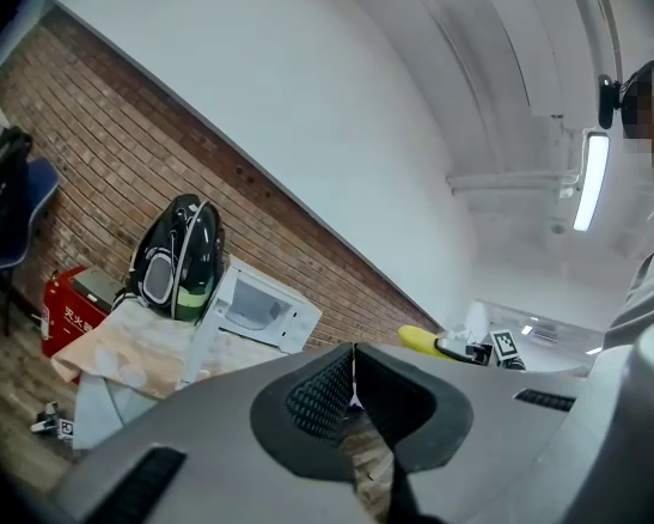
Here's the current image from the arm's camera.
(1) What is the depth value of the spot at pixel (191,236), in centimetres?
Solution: approximately 48.2 cm
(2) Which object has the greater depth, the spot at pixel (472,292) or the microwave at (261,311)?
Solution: the spot at pixel (472,292)
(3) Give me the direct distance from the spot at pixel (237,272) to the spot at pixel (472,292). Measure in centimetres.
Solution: approximately 324.7 cm
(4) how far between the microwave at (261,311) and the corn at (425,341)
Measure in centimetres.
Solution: approximately 76.7 cm
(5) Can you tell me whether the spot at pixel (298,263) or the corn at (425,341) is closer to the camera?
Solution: the corn at (425,341)
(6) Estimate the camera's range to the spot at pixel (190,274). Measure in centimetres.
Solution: approximately 50.1 cm
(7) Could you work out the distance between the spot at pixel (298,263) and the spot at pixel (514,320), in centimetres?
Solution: approximately 631.3 cm
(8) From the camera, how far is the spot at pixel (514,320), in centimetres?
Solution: approximately 350.8 cm
